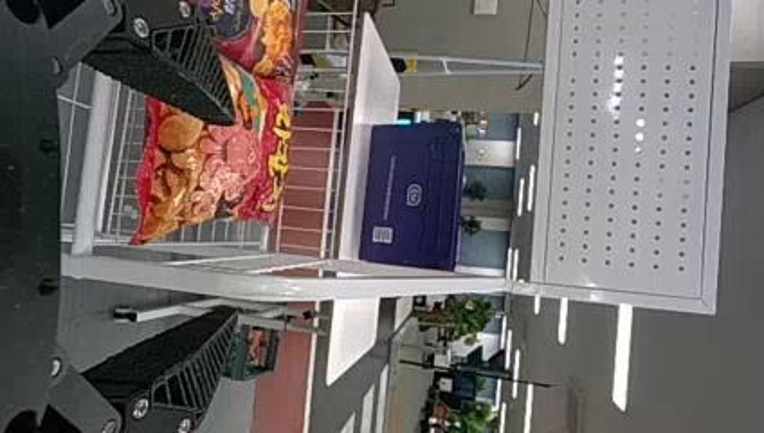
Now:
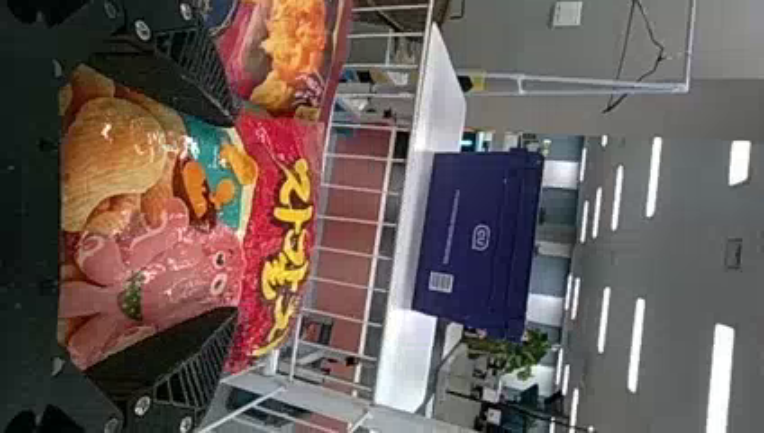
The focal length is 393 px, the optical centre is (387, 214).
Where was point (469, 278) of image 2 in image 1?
[405, 229]
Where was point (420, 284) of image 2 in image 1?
[365, 238]
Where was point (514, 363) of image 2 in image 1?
[461, 331]
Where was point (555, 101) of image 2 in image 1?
[479, 82]
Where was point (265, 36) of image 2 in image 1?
[263, 35]
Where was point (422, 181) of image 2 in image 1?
[363, 152]
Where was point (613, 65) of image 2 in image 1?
[521, 49]
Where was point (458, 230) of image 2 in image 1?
[395, 189]
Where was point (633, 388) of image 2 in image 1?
[562, 341]
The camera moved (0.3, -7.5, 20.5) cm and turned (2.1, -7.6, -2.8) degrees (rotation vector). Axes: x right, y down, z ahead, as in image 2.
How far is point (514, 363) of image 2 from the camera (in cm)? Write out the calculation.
Same point in image 1: (461, 331)
Lens distortion: small
With the camera's turn undone = (461, 331) rotated by (-2.1, 7.6, 2.8) degrees = (511, 356)
Disparity in y = 356 - 363 = -7 px, too small to triangulate
Depth ~ 766.0 cm
